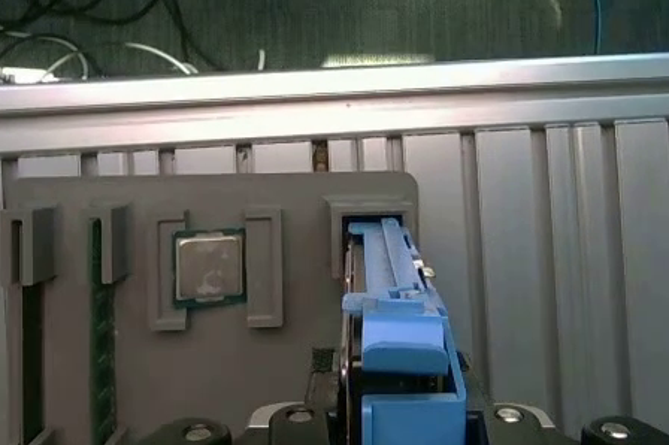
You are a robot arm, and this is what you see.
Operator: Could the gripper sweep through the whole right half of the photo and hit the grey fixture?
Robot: No.
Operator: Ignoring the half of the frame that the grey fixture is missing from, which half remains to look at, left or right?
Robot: Left.
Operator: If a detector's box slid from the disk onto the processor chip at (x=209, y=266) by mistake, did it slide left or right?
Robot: Left.
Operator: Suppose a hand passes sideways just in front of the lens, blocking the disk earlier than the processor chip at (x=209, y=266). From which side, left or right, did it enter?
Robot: Right.
